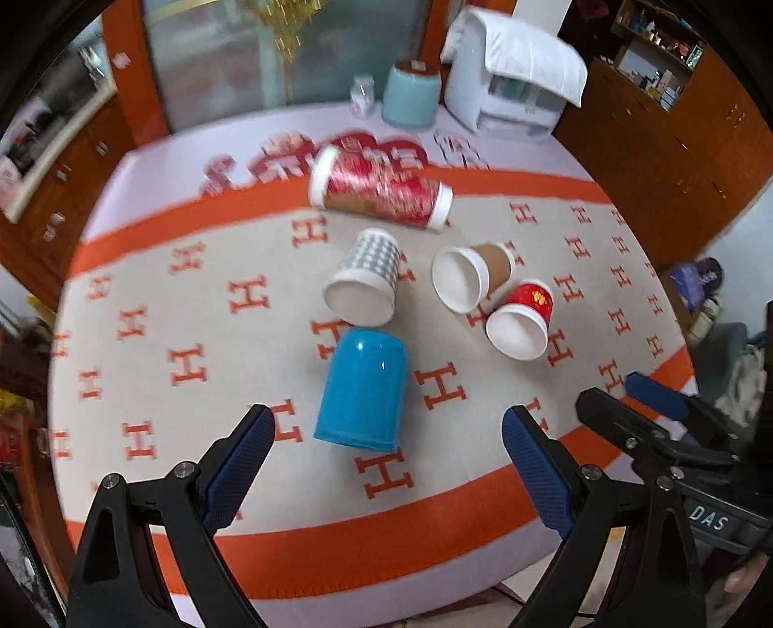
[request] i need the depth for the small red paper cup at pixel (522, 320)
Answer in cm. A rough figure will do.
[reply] 30
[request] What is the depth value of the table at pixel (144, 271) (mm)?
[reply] 317
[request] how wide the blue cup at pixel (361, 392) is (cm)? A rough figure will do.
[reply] 7
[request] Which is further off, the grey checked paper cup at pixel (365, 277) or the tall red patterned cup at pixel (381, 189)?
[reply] tall red patterned cup
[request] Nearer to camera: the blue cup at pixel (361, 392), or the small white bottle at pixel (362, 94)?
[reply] blue cup
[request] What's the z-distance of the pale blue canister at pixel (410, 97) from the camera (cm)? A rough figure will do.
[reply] 45
